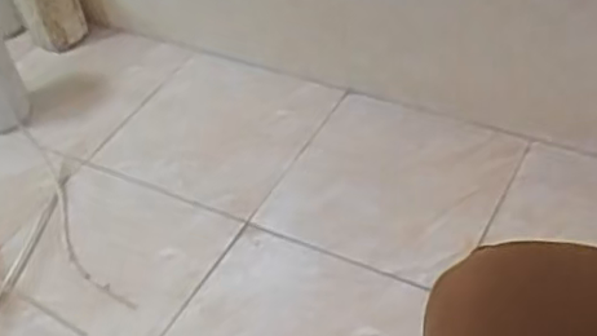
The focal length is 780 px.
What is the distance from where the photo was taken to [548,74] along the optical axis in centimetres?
101.1

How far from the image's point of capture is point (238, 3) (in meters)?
1.284

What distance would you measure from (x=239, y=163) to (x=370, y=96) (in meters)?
0.226

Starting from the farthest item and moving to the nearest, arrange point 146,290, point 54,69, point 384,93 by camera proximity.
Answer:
1. point 54,69
2. point 384,93
3. point 146,290

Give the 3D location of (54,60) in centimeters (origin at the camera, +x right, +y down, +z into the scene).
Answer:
(-41.3, -18.3, 135.2)

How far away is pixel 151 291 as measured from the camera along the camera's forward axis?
1.003m

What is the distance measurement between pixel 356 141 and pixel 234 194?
0.629 ft

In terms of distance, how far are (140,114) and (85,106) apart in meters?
0.098

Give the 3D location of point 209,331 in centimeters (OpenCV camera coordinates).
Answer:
(-10.7, 19.9, 95.6)

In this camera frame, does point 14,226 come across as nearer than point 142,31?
Yes

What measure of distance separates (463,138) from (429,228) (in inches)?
6.15

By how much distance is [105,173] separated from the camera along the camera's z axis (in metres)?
1.132

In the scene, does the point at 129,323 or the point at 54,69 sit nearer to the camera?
the point at 129,323

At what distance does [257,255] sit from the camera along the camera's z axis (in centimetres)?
101.8

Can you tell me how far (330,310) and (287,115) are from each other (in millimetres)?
363

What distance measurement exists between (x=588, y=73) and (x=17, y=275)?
78.3 centimetres

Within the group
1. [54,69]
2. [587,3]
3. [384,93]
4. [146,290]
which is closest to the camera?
[587,3]

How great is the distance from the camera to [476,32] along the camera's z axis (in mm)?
1028

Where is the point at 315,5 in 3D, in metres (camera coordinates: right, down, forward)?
(0.026, -0.232, 1.127)

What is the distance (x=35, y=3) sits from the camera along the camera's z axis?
131.1cm

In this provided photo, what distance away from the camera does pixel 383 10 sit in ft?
3.642

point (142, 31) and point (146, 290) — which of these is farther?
point (142, 31)

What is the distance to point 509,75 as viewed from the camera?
104.6 centimetres
